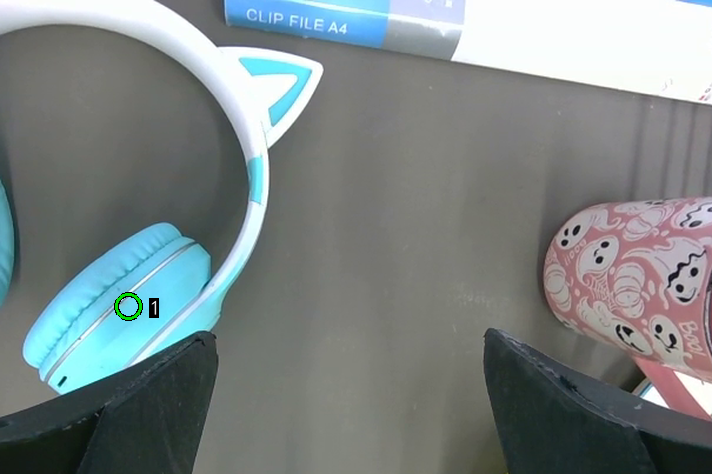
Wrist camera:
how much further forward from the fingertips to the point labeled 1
29 mm.
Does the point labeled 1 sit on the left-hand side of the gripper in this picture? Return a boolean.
True
